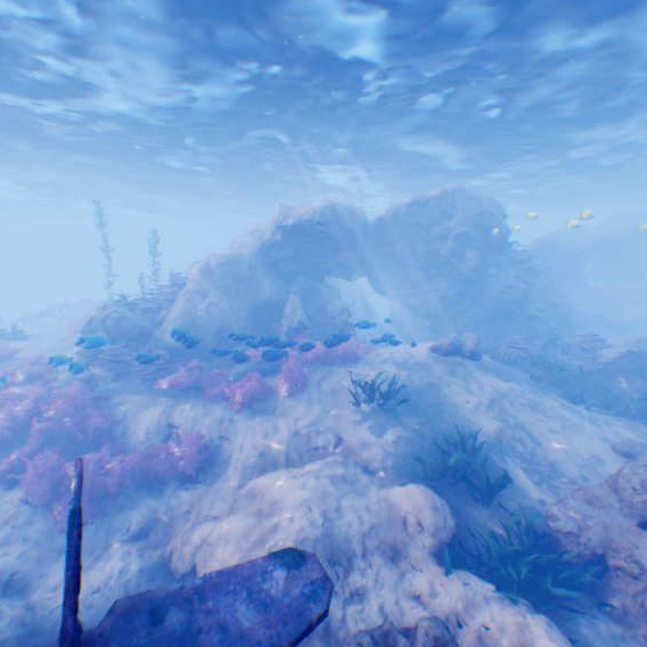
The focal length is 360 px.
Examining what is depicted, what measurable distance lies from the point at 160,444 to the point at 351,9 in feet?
44.6

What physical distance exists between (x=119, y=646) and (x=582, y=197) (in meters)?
47.1

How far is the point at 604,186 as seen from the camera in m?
31.4

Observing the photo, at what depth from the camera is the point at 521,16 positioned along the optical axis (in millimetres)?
9977

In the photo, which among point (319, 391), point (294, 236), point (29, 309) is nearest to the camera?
point (319, 391)

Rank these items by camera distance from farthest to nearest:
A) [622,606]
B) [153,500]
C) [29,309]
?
[29,309] → [153,500] → [622,606]

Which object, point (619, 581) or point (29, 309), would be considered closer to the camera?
point (619, 581)

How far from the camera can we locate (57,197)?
39.0m

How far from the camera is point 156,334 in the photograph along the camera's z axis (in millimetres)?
15109

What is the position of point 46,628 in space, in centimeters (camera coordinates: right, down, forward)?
(-534, 589, 740)

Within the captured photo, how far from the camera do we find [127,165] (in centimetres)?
2629

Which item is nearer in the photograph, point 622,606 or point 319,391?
point 622,606

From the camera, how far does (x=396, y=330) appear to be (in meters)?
25.2

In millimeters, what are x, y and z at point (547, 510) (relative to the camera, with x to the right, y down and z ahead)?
(4481, 3738, 7167)

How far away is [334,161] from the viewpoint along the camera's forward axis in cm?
2456

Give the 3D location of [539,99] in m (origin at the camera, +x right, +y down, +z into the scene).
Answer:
(9.25, -9.58, 15.03)

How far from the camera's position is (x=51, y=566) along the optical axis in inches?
341

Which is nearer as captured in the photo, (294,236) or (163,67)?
(163,67)

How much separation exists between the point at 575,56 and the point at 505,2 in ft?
14.3

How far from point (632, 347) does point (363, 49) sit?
14845 millimetres

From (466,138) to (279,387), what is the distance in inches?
689

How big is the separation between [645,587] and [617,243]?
1279 inches

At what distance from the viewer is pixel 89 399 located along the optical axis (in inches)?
484
